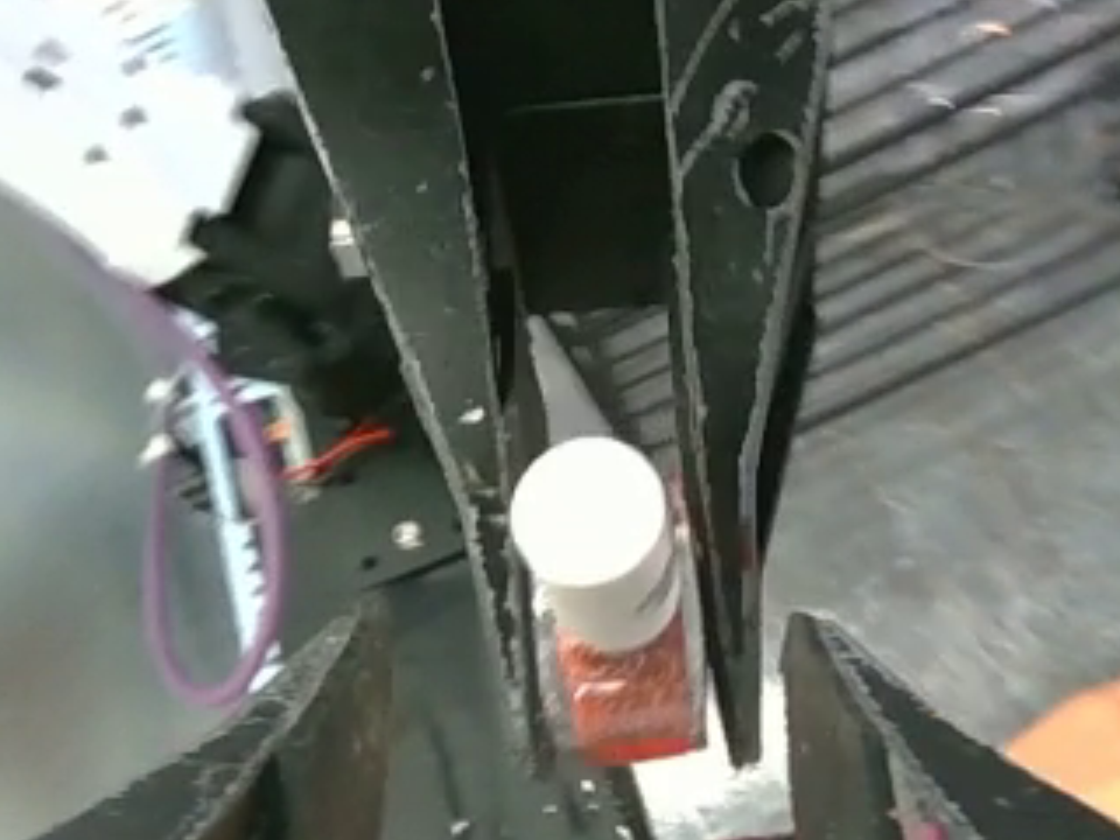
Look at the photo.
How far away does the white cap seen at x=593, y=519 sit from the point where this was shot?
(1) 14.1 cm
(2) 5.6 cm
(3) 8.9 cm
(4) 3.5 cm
1
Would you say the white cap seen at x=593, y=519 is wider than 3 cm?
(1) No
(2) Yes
1
